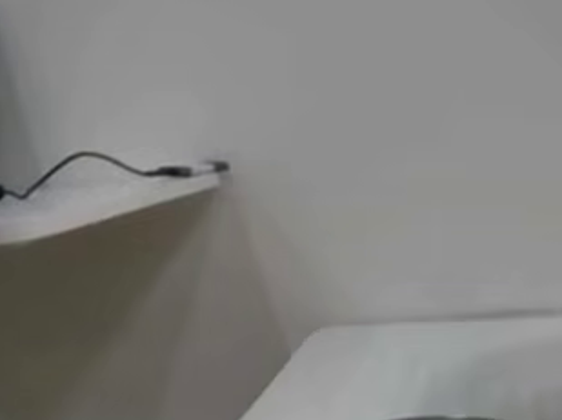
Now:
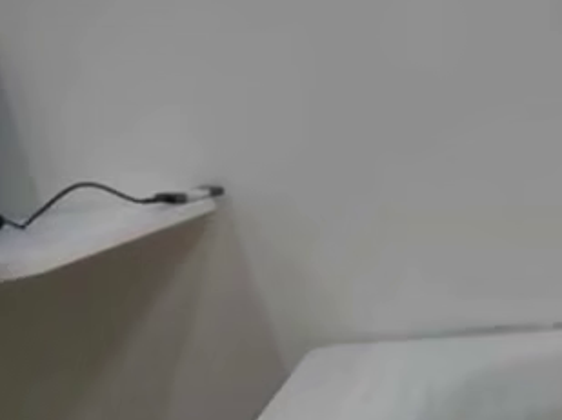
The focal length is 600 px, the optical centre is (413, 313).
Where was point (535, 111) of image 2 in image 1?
[549, 89]
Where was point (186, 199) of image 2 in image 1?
[190, 172]
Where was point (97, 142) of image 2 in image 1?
[101, 115]
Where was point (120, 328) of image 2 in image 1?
[122, 305]
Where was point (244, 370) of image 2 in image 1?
[246, 350]
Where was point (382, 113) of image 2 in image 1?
[392, 89]
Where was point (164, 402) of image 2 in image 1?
[165, 382]
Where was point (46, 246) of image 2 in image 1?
[46, 212]
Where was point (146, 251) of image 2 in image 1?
[149, 227]
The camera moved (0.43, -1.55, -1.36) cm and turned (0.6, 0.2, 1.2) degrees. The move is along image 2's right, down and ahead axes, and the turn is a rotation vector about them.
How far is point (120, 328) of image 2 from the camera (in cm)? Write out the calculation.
In image 1: (122, 305)
Lens distortion: small
Without the rotation = (122, 305) rotated by (-0.6, -0.2, -1.2) degrees = (119, 317)
Disparity in y = 317 - 328 = -11 px
Pixels from centre = 317 - 313 = 4 px
Depth = (focal length × move down - pixels from centre × move ahead) / disparity = (600 × (-1.55) - 4 × (-1.36)) / (-11) = (-930 - (-5.44)) / (-11) = -924.56 / (-11) = 84.1 cm
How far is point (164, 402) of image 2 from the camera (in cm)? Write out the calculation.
In image 1: (165, 382)
Lens distortion: small
Without the rotation = (165, 382) rotated by (-0.6, -0.2, -1.2) degrees = (164, 394)
Disparity in y = 394 - 402 = -8 px, too small to triangulate
Estimated depth ≈ 86.5 cm
